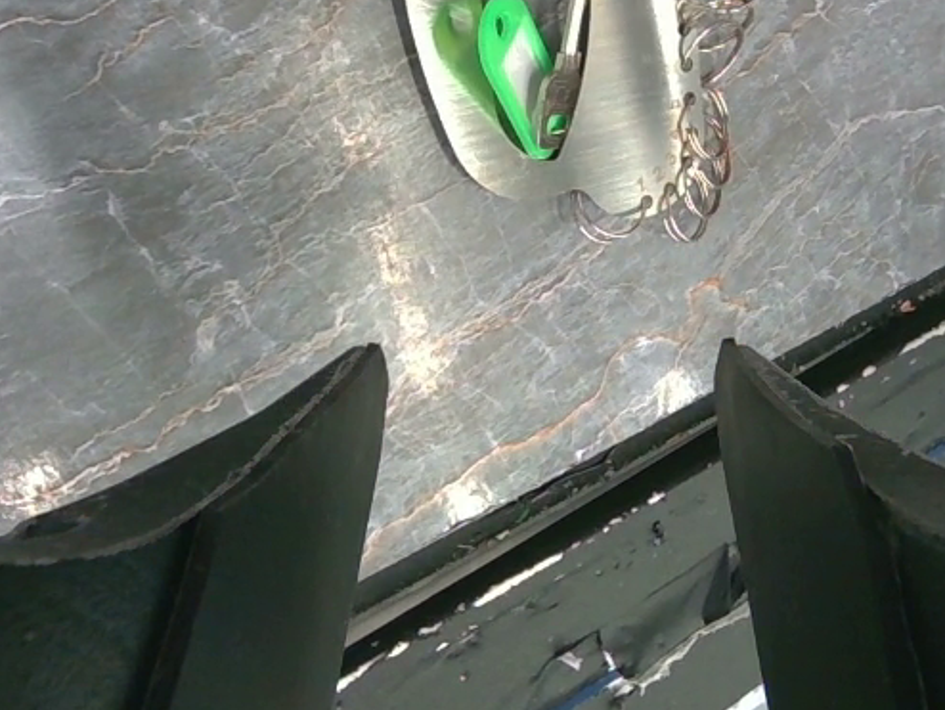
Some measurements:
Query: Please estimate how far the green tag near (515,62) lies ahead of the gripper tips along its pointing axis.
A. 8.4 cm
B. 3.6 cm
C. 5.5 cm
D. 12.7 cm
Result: A
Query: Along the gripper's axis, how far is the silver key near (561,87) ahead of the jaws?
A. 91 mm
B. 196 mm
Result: A
